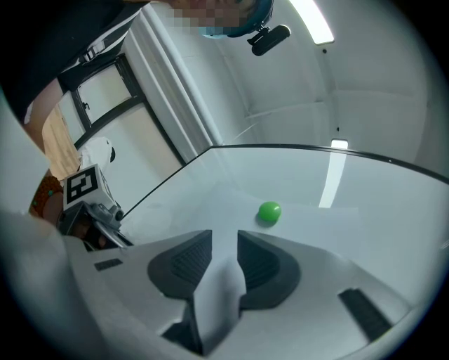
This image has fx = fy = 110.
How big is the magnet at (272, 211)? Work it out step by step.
Real size ≈ 2.9 cm
Endpoints: (258, 209), (281, 213)
Apparent size = √((281 − 258)² + (213 − 209)²) = 23 px
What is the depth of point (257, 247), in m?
0.072
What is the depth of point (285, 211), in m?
0.124
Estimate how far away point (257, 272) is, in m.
0.071
